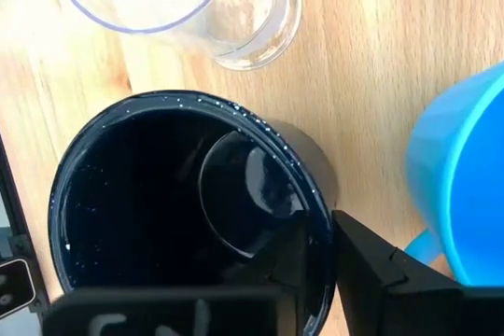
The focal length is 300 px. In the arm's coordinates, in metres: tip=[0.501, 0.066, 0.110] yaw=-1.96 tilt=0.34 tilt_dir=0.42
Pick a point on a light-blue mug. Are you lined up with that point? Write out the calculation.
Light-blue mug: at (502, 158)
Going straight down, the gripper lands at: (346, 178)
Offset right in the image ≈ 0.081 m
Offset up in the image ≈ 0.019 m
Image right, in the arm's axes = (cos(yaw), sin(yaw)) = (cos(-1.96), sin(-1.96)) = (-0.379, -0.925)
Image up, in the arm's axes = (-sin(yaw), cos(yaw)) = (0.925, -0.379)
Move = offset right × image right + offset up × image up = 0.081 × (-0.379, -0.925) + 0.019 × (0.925, -0.379) = (-0.013, -0.082) m
Target = tip + move = (0.501, 0.066) + (-0.013, -0.082) = (0.488, -0.016) m
Distance to move = √((-0.013)² + (-0.082)²) = 0.083 m
Lined up (within 0.02 m)? 0.083 ≥ 0.02, so no
